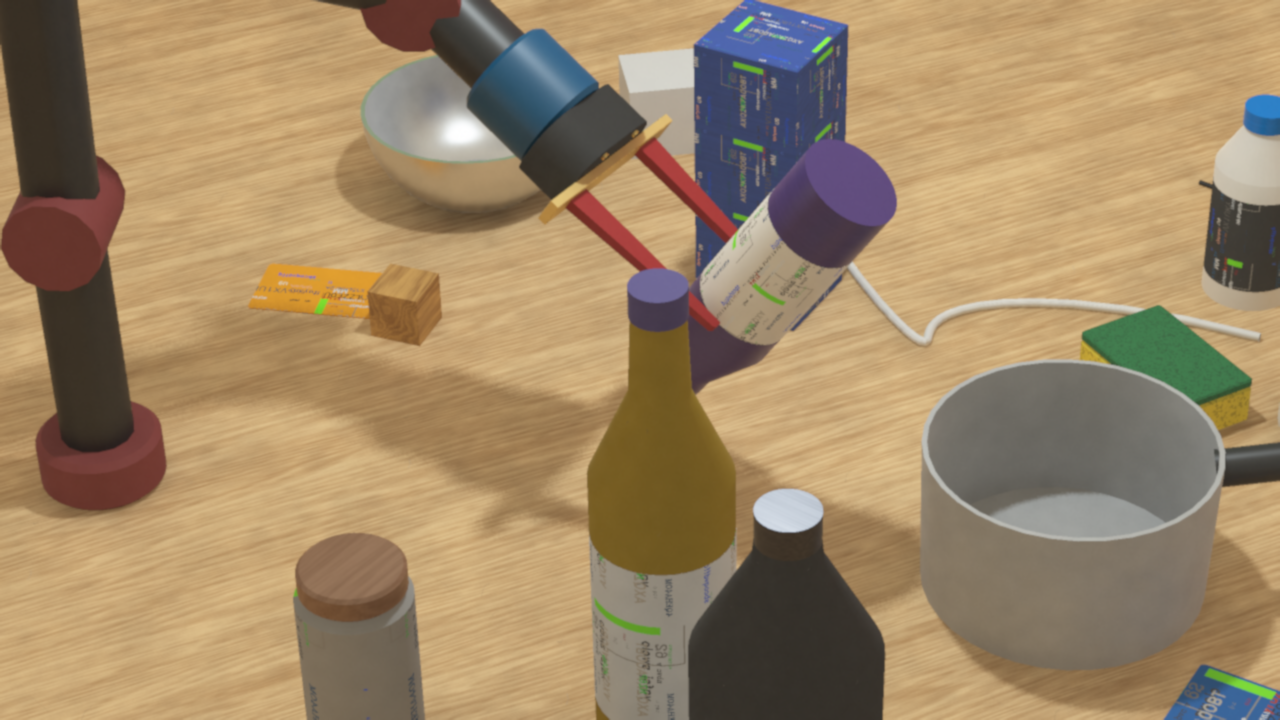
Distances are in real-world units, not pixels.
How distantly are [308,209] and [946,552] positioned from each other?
61.1 centimetres

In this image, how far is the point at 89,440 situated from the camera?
5.698 feet

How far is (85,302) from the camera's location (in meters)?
1.681

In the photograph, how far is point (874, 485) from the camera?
69.20 inches

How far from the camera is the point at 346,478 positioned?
1774 mm

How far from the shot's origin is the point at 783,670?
1.248 meters

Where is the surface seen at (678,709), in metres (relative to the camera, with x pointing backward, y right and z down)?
(-1.511, 0.020, 0.183)

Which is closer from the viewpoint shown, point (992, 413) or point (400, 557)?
point (400, 557)

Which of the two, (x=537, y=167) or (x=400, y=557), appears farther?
(x=537, y=167)

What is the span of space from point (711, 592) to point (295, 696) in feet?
0.903

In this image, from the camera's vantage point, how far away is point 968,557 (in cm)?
160.4

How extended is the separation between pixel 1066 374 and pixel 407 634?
443 mm

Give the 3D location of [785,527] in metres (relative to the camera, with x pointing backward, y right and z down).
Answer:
(-1.231, 0.062, 0.071)

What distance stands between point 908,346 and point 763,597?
651 millimetres

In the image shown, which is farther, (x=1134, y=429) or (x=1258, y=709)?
(x=1134, y=429)

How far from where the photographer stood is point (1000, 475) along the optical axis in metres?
1.735

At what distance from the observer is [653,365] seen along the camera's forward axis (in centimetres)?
141.1

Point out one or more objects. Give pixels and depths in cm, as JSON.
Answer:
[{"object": "cube", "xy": [662, 93], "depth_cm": 204.5}]
